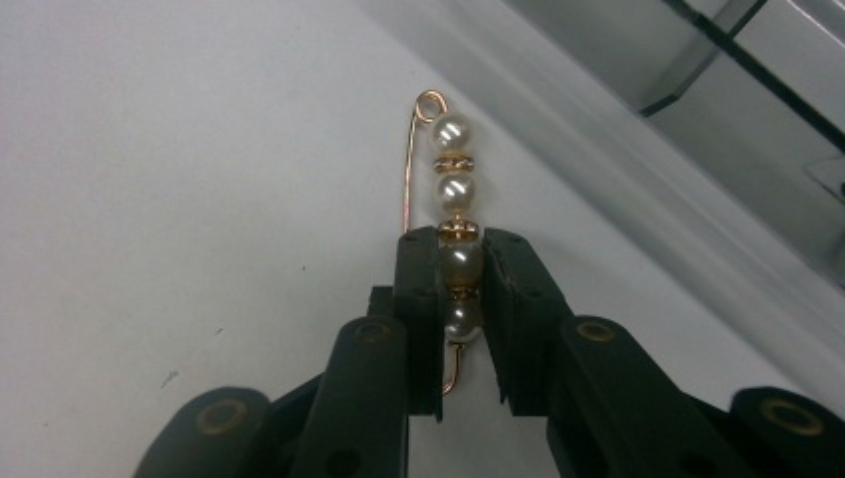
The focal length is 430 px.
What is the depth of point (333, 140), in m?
0.112
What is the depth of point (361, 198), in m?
0.112
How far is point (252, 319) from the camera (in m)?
0.114
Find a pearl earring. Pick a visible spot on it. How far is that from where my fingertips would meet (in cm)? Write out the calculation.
Where the fingertips would meet: at (456, 263), depth ≈ 11.2 cm
Pearl earring: at (449, 132), depth ≈ 10.7 cm
Ahead = object depth − fingertip depth = 10.7 − 11.2 = -0.5 cm
Right of the fingertips ≈ -0.2 cm
Down from the fingertips ≈ -3.3 cm
Total distance = √(ahead² + right² + down²) = √((-0.5)² + (-0.2)² + (-3.3)²) = 3.3 cm
